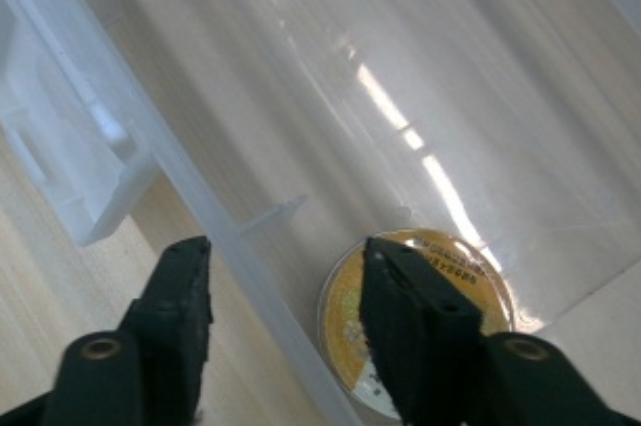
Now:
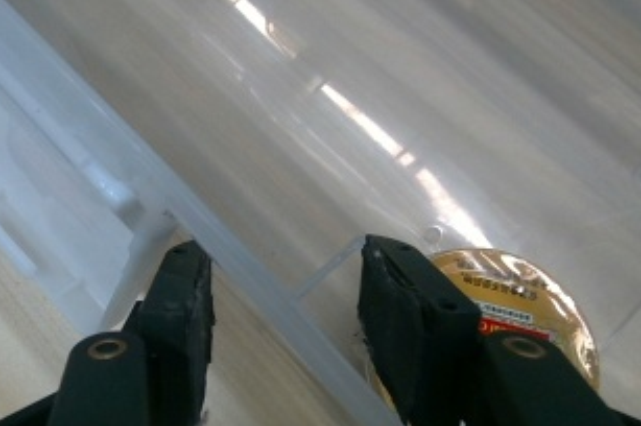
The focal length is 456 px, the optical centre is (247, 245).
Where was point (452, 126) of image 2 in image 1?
[461, 122]
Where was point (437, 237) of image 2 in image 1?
[429, 219]
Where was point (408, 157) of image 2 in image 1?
[418, 140]
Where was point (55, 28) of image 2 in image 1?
out of view
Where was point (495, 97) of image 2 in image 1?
[506, 101]
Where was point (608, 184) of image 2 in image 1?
[587, 196]
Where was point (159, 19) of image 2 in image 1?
out of view
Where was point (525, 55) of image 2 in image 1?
[541, 66]
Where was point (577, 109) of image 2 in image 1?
[576, 124]
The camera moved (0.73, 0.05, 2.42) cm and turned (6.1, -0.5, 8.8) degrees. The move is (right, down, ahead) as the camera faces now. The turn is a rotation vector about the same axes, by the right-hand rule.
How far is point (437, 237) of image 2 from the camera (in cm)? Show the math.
Same point in image 1: (429, 219)
Lens distortion: small
Without the rotation = (429, 219) rotated by (-6.1, 0.5, -8.8) degrees = (431, 240)
Shift in x = 431 − 437 = -6 px, too small to triangulate
Depth by eye ≈ 17.5 cm
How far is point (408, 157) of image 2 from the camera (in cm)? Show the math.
Same point in image 1: (418, 140)
Lens distortion: small
Without the rotation = (418, 140) rotated by (-6.1, 0.5, -8.8) degrees = (405, 165)
Shift in y = 165 − 157 = 8 px, too small to triangulate
Depth by eye ≈ 18.2 cm
